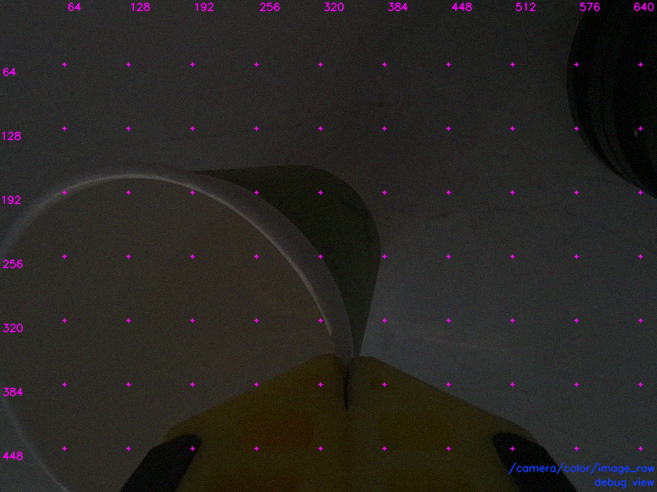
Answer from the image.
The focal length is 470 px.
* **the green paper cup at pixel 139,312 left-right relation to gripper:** left
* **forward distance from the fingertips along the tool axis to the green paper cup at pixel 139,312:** 0.046 m
